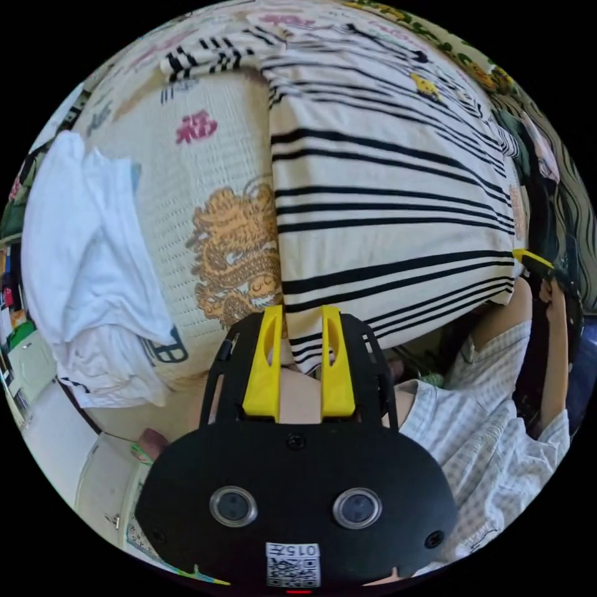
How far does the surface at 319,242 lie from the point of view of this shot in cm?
18.0cm
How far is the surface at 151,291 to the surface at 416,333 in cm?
39.9cm
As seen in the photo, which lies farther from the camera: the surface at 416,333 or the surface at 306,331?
the surface at 416,333
